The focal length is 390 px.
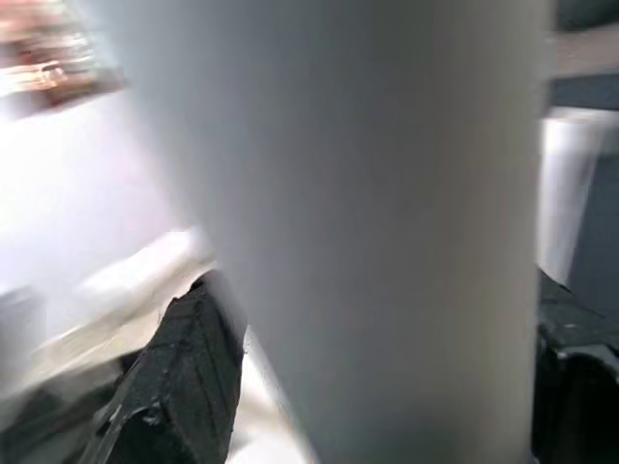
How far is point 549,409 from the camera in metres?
0.06

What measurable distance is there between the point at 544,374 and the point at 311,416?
38mm

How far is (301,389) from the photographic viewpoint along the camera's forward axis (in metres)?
0.06

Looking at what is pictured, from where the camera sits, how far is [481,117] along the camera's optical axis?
0.160 ft

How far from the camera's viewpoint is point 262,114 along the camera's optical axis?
0.156ft

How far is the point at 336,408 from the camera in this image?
0.198 feet

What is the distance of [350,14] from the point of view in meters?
0.04

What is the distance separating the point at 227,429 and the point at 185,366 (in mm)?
19

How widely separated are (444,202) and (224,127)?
0.100 feet

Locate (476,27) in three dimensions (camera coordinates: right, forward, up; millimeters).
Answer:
(19, 45, 23)

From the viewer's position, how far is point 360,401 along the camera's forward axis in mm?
58

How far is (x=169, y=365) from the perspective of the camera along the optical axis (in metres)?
0.06

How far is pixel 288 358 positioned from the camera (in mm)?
60

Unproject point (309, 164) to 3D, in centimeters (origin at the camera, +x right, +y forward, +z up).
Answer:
(0.0, 4.9, 0.8)

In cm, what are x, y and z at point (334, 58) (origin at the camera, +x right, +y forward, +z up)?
(0.3, 4.4, 1.9)

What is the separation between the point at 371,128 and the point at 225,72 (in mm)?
19

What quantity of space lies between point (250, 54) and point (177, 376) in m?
0.05

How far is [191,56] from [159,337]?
0.05 m
